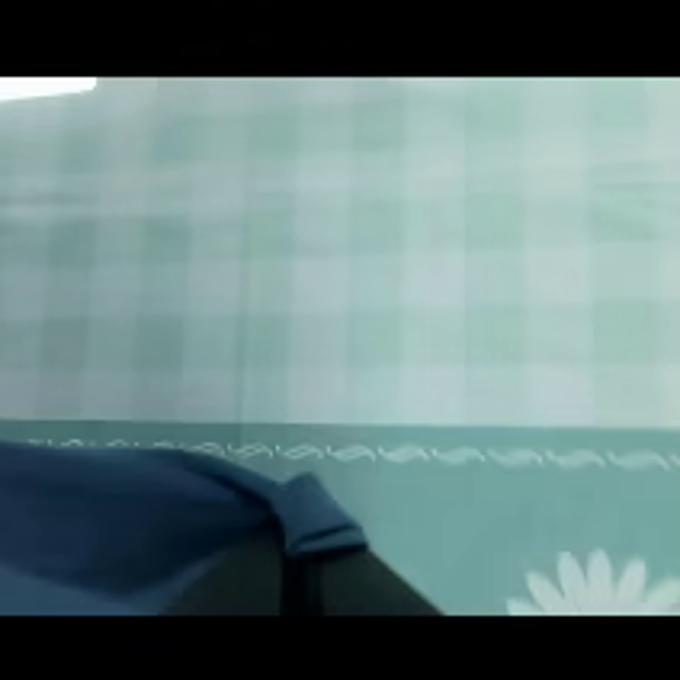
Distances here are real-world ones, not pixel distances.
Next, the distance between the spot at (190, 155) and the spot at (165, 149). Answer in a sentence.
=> distance from the spot at (190, 155) to the spot at (165, 149) is roughly 2.1 centimeters
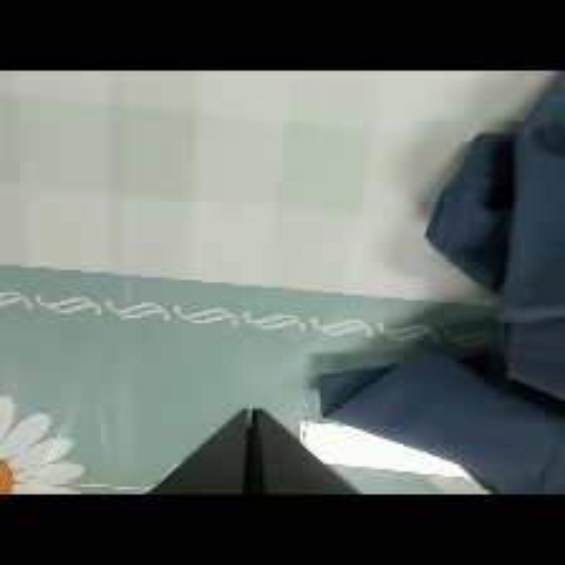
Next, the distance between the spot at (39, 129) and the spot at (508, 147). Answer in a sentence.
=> distance from the spot at (39, 129) to the spot at (508, 147) is roughly 21.8 centimeters
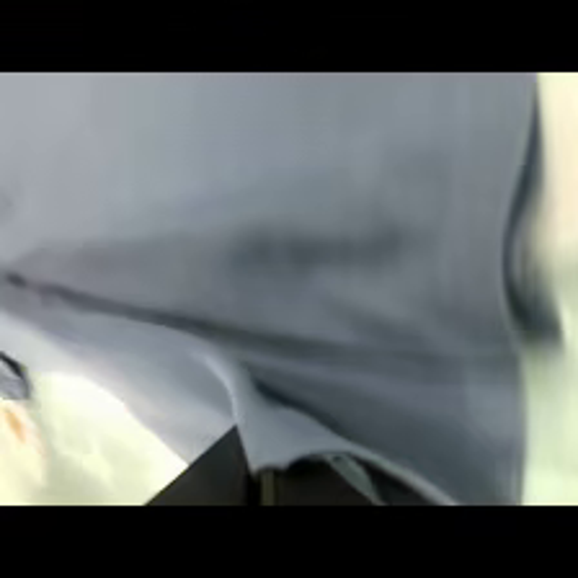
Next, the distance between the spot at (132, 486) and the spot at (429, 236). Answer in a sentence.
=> distance from the spot at (132, 486) to the spot at (429, 236) is roughly 32.7 centimeters
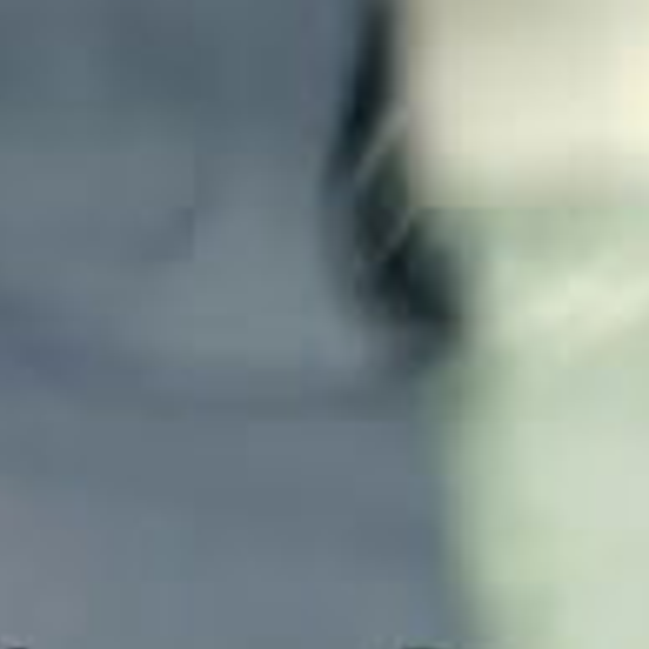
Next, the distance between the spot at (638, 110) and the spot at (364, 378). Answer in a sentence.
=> distance from the spot at (638, 110) to the spot at (364, 378) is roughly 6.5 centimeters
